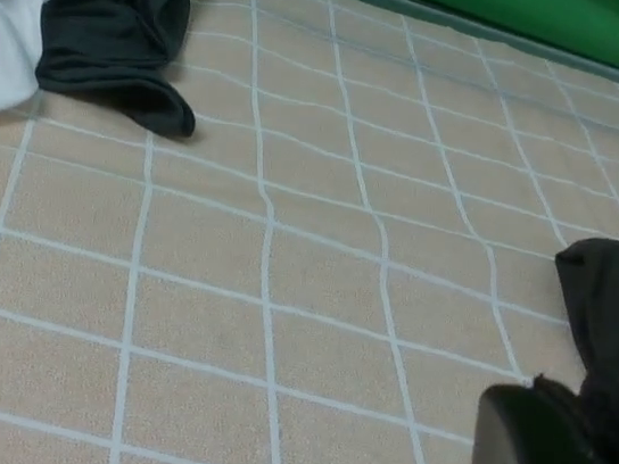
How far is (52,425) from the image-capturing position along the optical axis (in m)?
0.276

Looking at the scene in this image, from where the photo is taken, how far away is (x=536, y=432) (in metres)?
0.106

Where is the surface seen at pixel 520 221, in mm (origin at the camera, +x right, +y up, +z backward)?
(93, 5, -473)

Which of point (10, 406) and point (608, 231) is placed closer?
point (10, 406)

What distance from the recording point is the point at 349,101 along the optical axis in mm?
502

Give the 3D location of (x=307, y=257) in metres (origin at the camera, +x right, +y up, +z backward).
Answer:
(-0.001, -0.010, -0.386)

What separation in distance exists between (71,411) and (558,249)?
25.7 cm

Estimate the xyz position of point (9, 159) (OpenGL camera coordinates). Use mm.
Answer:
(-108, 26, -360)

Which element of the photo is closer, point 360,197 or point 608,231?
point 360,197

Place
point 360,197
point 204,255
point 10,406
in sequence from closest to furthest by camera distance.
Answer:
point 10,406, point 204,255, point 360,197

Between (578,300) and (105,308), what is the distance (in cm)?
19.5

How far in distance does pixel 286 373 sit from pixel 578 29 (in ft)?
1.324

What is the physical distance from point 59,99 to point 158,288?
0.357ft

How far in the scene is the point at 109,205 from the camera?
1.193 ft

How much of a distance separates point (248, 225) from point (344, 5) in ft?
0.797

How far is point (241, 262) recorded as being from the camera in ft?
1.210

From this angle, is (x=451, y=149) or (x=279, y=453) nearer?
(x=279, y=453)

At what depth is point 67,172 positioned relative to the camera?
1.207ft

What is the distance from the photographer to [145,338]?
31.7 cm

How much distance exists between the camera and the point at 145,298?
0.333m

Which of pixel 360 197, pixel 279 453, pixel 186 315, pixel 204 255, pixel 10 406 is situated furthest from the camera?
pixel 360 197

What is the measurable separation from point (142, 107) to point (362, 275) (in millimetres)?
112

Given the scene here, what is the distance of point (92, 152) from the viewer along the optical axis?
38.5 centimetres
